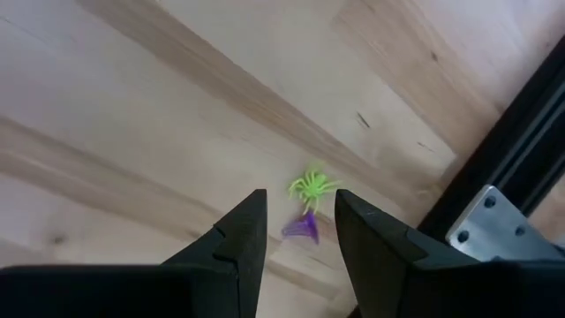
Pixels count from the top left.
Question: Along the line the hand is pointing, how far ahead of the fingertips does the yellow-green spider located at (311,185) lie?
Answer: about 2.5 inches

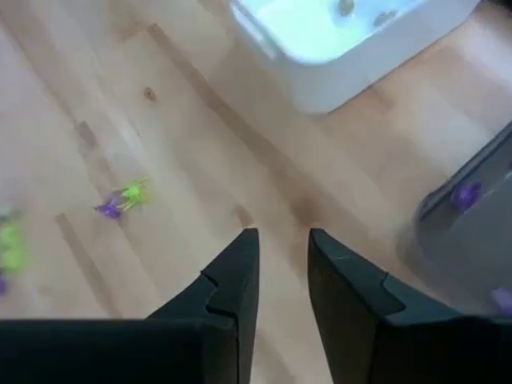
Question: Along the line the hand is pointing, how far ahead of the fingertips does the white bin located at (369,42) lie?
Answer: about 5.2 inches

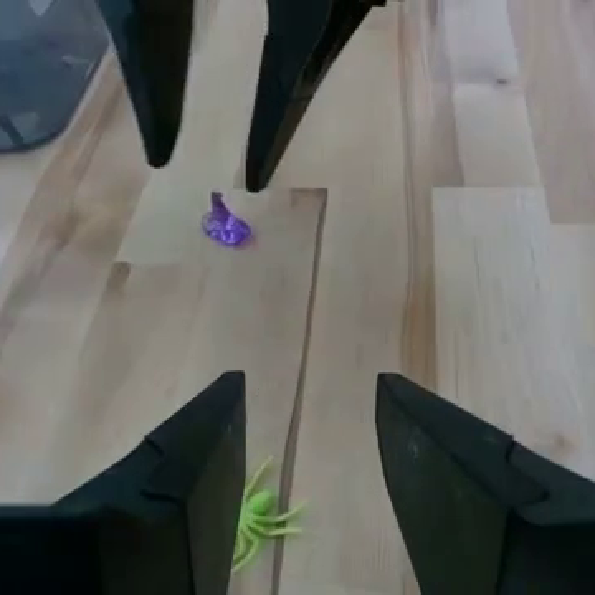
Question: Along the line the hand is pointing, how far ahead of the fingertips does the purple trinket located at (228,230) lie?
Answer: about 5.0 inches

